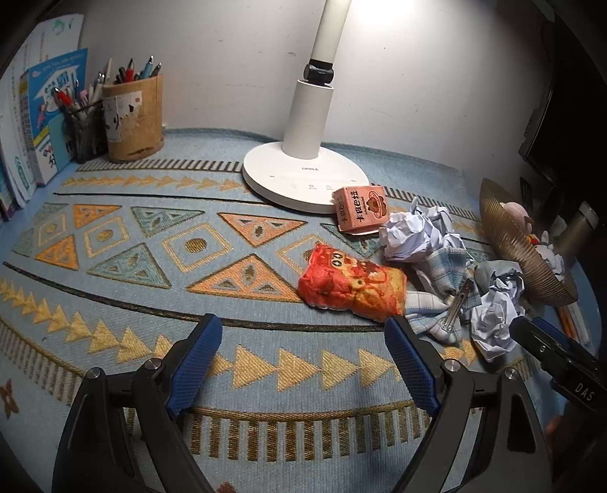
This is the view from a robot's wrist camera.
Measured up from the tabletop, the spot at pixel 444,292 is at 2 centimeters.
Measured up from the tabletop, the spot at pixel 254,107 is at 6 centimeters.
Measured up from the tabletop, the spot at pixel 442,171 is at 3 centimeters.
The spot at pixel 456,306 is 2 centimeters above the tabletop.
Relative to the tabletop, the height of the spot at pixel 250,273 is 0 centimeters.
